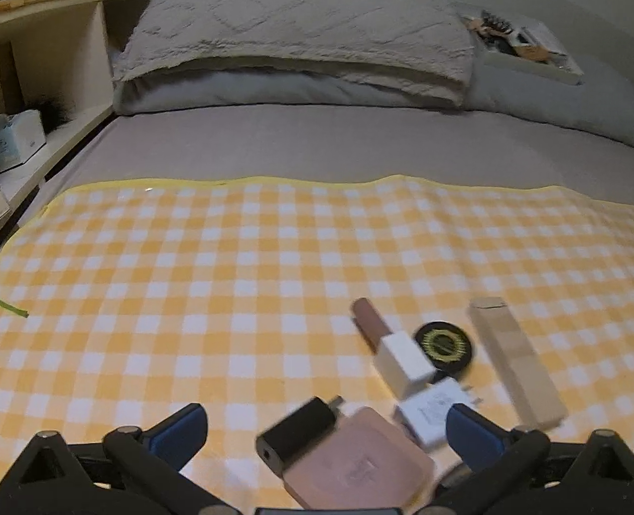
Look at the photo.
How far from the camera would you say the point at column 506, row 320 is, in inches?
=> Looks like 11.0 inches.
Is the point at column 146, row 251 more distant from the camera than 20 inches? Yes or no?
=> No.
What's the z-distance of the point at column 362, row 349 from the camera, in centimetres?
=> Estimated at 27.6 centimetres.
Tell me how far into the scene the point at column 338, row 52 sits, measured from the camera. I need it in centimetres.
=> About 64.6 centimetres.
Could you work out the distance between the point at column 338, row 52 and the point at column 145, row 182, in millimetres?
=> Just about 450 millimetres.
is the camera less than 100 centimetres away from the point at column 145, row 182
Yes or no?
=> Yes.
